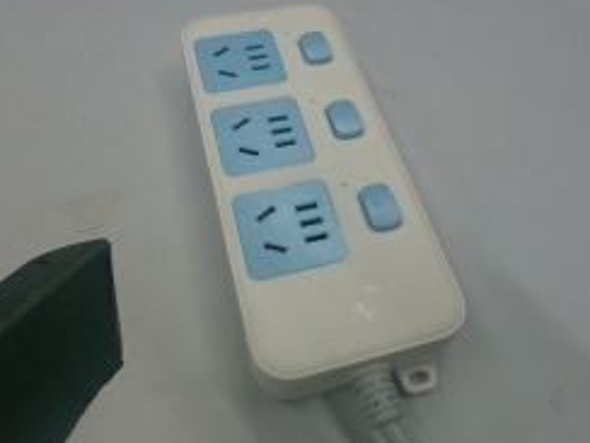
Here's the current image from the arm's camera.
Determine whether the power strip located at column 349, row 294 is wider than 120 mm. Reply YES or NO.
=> NO
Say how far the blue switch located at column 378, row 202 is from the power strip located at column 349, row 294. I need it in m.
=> 0.035
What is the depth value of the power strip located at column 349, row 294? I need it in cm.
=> 16.7
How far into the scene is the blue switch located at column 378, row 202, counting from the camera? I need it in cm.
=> 18.3
